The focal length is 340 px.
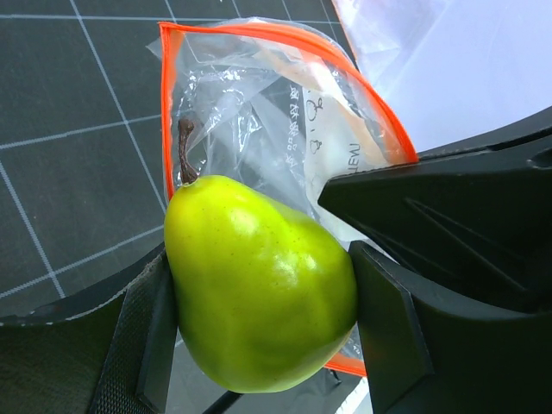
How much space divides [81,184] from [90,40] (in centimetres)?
14.5

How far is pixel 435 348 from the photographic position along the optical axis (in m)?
0.07

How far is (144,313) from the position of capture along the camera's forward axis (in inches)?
3.81

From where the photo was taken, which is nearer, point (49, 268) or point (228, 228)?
point (228, 228)

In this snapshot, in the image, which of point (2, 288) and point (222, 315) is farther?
point (2, 288)

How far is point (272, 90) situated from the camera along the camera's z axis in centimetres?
12.7

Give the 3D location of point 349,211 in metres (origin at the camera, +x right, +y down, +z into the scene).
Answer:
(0.030, 0.001, 0.140)

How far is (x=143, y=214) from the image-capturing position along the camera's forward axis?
32.6 cm

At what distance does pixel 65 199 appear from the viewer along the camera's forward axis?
0.29 meters

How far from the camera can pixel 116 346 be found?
80 millimetres

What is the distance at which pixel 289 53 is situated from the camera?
0.379 ft

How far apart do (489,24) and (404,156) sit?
555mm

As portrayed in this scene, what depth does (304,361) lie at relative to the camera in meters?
0.11

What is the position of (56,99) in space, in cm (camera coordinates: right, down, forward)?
(-19.5, -9.7, 29.7)

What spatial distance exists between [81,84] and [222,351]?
12.08 inches

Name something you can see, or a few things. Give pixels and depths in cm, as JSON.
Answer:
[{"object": "zip-top bag", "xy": [285, 129], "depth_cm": 13.6}, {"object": "green toy pear", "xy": [259, 280], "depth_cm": 10.5}]

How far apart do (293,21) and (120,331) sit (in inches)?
22.02

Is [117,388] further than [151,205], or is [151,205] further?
[151,205]
